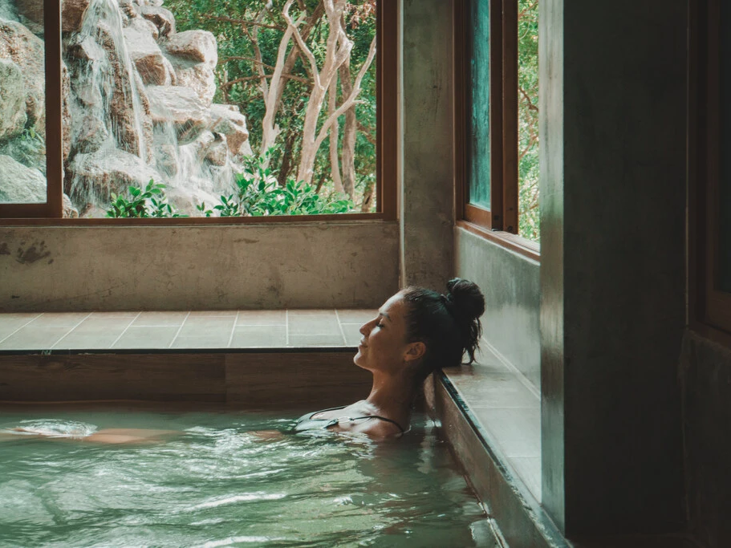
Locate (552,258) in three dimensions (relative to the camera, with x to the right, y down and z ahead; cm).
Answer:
(43, -4, 218)

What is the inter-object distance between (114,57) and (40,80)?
70cm

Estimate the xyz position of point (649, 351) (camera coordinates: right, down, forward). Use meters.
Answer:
(0.64, 0.18, 2.13)

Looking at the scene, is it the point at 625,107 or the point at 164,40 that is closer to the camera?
the point at 625,107

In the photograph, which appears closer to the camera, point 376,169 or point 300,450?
point 300,450

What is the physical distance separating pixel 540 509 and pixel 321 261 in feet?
13.1

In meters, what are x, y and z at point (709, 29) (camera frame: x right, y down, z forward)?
(0.77, -0.55, 2.10)

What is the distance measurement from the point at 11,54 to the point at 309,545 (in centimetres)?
459

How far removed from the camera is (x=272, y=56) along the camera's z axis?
6503 millimetres

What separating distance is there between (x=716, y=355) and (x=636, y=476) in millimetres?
351

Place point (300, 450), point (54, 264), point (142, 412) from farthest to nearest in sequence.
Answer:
point (54, 264), point (142, 412), point (300, 450)

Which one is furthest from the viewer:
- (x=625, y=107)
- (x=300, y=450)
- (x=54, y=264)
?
(x=54, y=264)

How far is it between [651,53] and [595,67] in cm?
13

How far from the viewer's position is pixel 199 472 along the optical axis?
3404 millimetres

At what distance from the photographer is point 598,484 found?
2.13 meters

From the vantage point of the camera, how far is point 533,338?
12.4 ft

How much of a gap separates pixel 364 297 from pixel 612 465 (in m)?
4.11

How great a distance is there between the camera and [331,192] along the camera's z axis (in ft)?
21.6

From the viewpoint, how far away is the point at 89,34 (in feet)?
21.1

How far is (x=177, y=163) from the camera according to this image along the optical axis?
266 inches

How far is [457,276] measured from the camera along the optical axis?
18.3 ft

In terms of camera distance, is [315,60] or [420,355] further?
[315,60]

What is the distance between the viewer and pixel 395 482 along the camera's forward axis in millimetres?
3273
